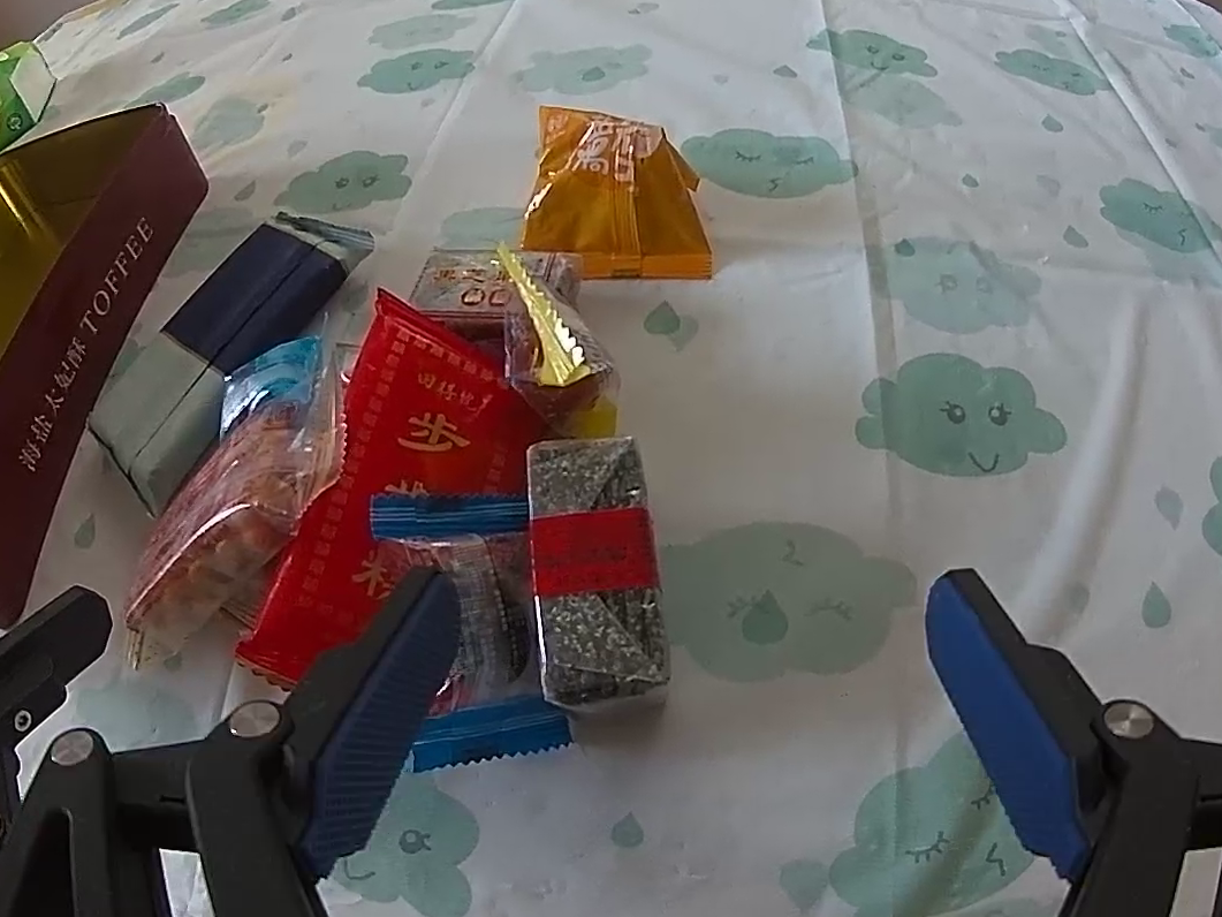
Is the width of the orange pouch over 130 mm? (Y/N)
N
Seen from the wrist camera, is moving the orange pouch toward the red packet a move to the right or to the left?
left
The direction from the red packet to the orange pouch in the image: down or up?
up
